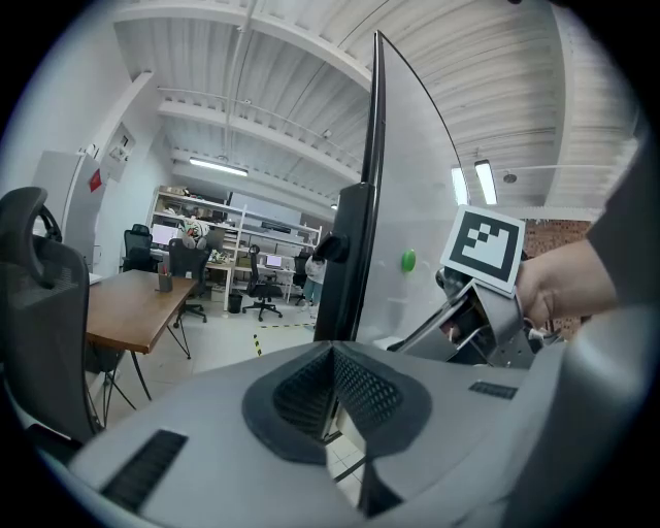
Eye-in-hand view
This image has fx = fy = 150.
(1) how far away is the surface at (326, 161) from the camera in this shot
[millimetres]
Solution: 2652mm
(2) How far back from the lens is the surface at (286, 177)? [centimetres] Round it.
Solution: 381cm
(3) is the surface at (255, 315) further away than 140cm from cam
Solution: yes
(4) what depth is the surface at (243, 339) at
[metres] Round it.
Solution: 1.82m
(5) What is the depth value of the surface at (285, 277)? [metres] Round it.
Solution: 4.56m
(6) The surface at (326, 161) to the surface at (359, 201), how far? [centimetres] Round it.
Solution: 315cm
